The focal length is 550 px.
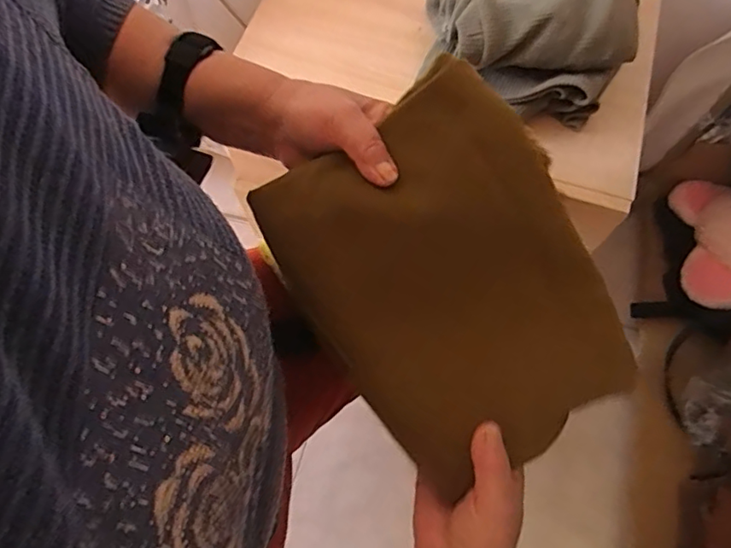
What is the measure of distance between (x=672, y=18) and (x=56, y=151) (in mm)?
812

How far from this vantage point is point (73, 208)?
0.221m

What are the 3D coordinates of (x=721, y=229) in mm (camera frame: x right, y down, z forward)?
(525, -66, 794)

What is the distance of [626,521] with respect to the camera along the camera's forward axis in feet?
2.557

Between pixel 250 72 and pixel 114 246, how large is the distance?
20.5cm

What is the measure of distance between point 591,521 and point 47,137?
2.828 feet

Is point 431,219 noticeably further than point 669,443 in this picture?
No

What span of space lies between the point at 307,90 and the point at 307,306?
15.0 cm

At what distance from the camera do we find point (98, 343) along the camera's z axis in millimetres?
214

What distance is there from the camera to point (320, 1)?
675 millimetres

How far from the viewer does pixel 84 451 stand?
7.62 inches

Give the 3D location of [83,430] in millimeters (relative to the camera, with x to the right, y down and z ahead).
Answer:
(-99, 55, 195)

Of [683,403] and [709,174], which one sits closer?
[683,403]

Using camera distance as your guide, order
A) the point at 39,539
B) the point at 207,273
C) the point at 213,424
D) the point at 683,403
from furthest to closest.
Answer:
the point at 683,403
the point at 207,273
the point at 213,424
the point at 39,539

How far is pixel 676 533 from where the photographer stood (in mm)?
733

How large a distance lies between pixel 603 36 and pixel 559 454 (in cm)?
62.7

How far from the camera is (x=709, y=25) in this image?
0.722 m

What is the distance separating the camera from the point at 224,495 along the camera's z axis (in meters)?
0.245

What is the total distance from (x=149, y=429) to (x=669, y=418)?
2.601 ft

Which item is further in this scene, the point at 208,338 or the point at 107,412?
the point at 208,338

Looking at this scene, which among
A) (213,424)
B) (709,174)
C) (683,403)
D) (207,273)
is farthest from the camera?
(709,174)

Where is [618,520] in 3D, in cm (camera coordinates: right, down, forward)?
(36.9, 35.9, 78.7)

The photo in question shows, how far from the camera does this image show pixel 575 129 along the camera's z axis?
58.9 cm
